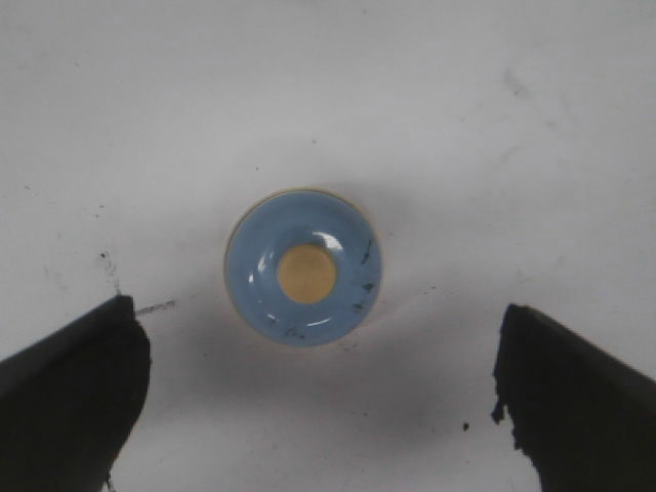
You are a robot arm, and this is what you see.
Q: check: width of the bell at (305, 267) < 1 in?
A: Nope.
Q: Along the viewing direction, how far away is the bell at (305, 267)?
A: 6.6 in.
